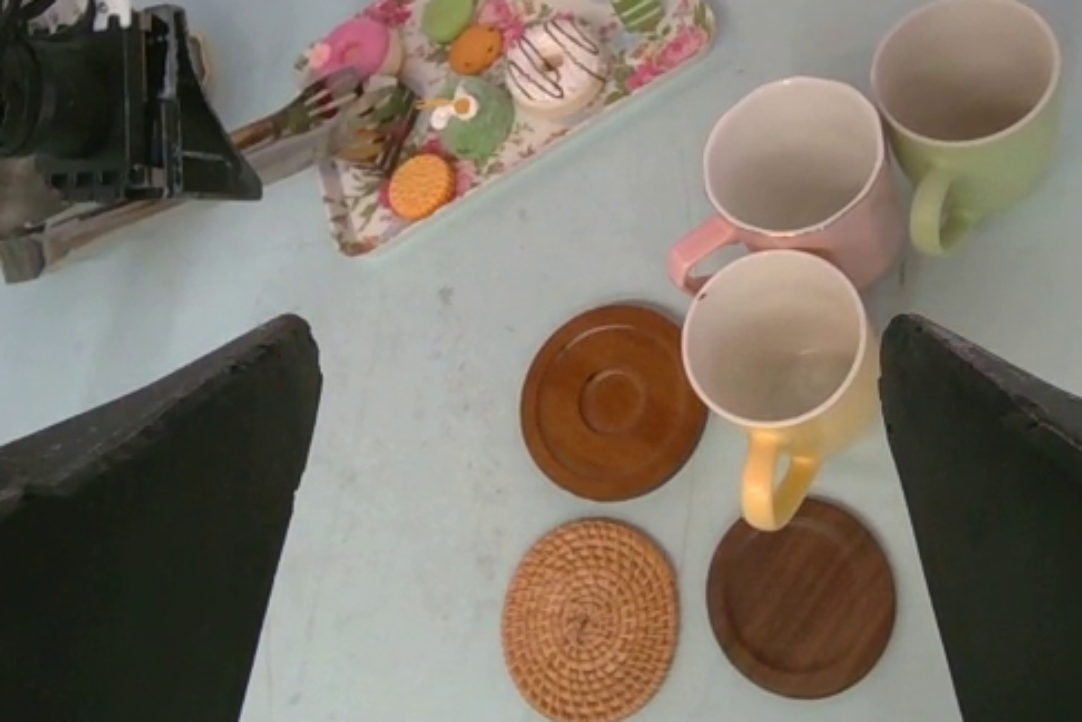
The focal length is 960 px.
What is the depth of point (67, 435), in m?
0.10
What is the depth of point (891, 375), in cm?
14.3
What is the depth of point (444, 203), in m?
0.64
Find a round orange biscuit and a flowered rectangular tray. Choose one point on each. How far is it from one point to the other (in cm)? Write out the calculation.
Round orange biscuit: at (421, 186), depth ≈ 64.9 cm
Flowered rectangular tray: at (671, 38), depth ≈ 63.0 cm
Difference in the image plane ≈ 19.3 cm
Depth difference = 64.9 − 63.0 = 1.9 cm
Straight-line distance = √(difference in the image plane² + depth difference²) = √(19.3² + 1.9²) = 19.4 cm
